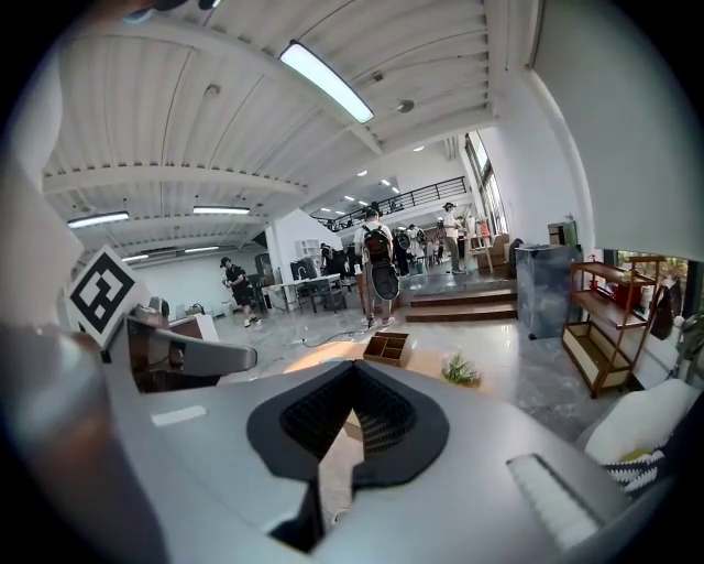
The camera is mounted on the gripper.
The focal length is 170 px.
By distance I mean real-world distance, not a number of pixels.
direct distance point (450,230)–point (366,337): 2.77m
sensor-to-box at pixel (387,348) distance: 0.72m
